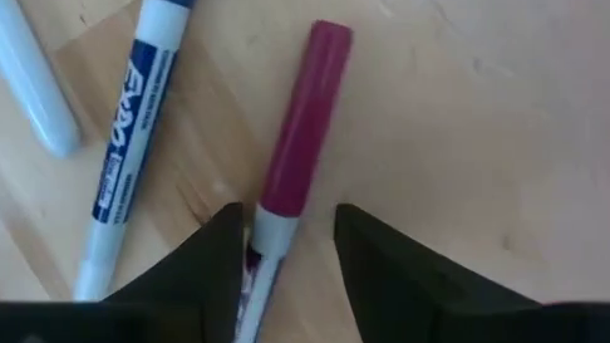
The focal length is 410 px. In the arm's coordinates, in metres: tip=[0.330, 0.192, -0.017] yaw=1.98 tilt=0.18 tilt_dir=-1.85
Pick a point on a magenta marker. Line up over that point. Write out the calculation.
Magenta marker: pixel (291, 145)
Going straight down, the gripper lands at: (291, 214)
Error right in the image ≈ 0.000 m
Error up in the image ≈ 0.023 m
Image right, in the arm's axes = (cos(yaw), sin(yaw)) = (cos(1.98), sin(1.98)) = (-0.398, 0.917)
Image up, in the arm's axes = (-sin(yaw), cos(yaw)) = (-0.917, -0.398)
Move = error right × image right + error up × image up = 0.000 × (-0.398, 0.917) + 0.023 × (-0.917, -0.398) = (-0.021, -0.009) m
Target = tip + move = (0.330, 0.192) + (-0.021, -0.009) = (0.309, 0.183) m
Distance to move = √((-0.021)² + (-0.009)²) = 0.023 m
Lined up before the move (within 0.02 m)? 0.023 ≥ 0.02, so no
